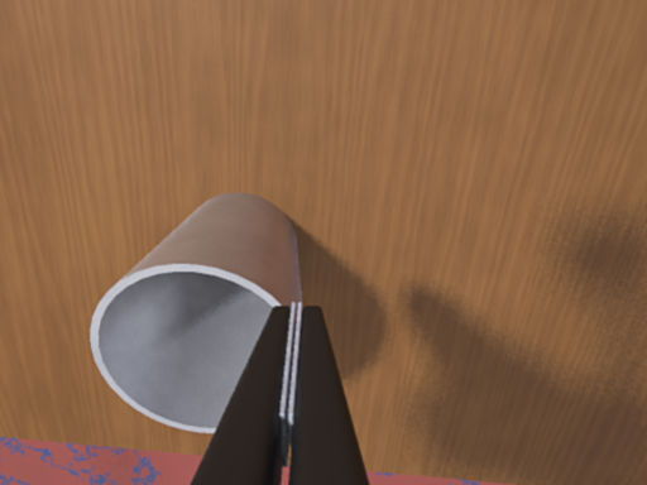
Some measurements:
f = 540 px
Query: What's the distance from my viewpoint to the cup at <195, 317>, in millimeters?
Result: Around 265 mm.
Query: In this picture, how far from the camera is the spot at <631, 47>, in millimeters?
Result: Around 226 mm.
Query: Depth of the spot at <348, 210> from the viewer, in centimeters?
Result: Around 27.0 cm.
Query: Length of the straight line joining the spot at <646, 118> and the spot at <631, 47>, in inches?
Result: Around 1.3 in.
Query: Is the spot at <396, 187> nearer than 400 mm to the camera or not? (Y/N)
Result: Y.
